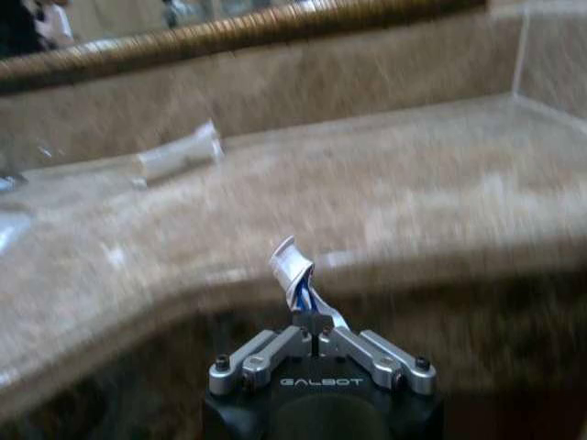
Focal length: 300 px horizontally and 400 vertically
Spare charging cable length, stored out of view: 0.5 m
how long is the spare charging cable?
The spare charging cable is 0.5 m long.

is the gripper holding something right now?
Yes, a small crumpled white and blue item is between its fingertips.

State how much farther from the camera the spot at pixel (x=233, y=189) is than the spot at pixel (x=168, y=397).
about 14.8 cm

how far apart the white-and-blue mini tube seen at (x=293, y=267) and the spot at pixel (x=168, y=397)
about 18.3 cm

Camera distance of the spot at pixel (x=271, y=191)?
about 43.0 cm

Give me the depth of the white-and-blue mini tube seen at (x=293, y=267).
about 24.6 cm

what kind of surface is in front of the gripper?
It's a beige-brown, marble-look stone countertop with a raised back edge.

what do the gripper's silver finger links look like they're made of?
Metal, maybe aluminum

